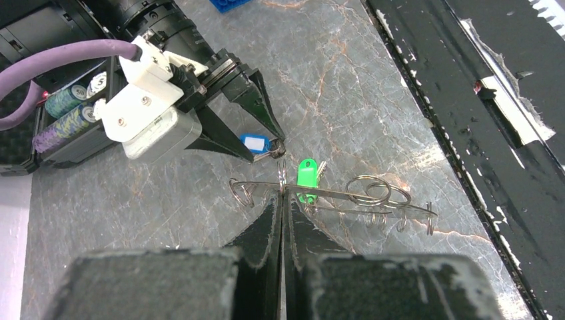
**Question:** I want to know how far pixel 156,241 is from the camera. In centimetres, please. Round it.
**Answer:** 39 centimetres

**Question:** Which is farther away in this picture, pixel 241,228 or pixel 518,284?
**Answer:** pixel 241,228

**Question:** From the camera, how far is pixel 300,178, in centimetres? Round it.
**Answer:** 31 centimetres

